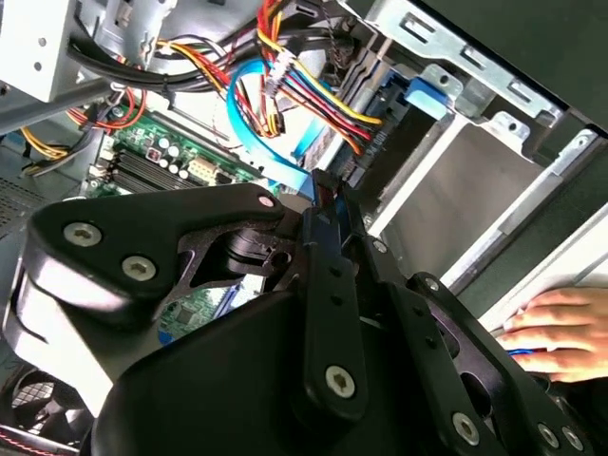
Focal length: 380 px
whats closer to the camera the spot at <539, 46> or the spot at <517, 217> the spot at <539, 46>
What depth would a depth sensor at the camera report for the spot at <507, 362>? around 9.8 cm
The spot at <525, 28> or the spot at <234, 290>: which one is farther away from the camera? the spot at <234, 290>
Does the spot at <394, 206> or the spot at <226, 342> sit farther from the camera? the spot at <394, 206>
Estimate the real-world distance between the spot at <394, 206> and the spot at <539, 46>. around 8.2 cm
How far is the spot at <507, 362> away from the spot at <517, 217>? around 8.6 cm
